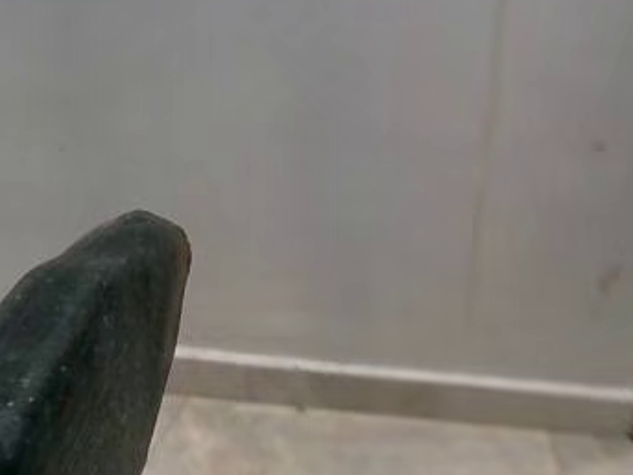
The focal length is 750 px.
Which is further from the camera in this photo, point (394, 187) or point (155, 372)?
point (394, 187)

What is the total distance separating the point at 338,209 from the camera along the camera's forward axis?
926mm

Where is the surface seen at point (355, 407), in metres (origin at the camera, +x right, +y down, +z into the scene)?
(0.058, 0.245, 1.101)

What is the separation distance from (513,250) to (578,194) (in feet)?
0.348

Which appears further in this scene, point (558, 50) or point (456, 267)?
point (456, 267)

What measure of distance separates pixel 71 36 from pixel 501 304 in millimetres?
620

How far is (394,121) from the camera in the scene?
0.856 meters

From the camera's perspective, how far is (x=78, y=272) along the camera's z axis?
78 millimetres

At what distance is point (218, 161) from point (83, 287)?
2.782 ft

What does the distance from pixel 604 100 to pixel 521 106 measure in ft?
0.300

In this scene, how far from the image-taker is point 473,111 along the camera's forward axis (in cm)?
83.9

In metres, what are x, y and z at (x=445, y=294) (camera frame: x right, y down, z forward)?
(0.170, 0.073, 0.976)

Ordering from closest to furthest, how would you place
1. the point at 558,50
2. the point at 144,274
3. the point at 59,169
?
the point at 144,274
the point at 558,50
the point at 59,169

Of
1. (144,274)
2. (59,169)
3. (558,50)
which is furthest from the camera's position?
(59,169)

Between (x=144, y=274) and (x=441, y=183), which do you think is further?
(x=441, y=183)

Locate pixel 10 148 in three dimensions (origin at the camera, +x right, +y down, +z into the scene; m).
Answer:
(-0.378, -0.111, 0.940)

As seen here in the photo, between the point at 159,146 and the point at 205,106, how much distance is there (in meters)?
0.082

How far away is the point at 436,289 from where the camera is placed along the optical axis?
0.974 m

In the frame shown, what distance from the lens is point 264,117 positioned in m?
0.874

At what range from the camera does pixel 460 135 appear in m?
0.855

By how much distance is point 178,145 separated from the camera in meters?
0.907

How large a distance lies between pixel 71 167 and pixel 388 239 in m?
0.405

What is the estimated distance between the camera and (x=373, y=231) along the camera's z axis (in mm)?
938
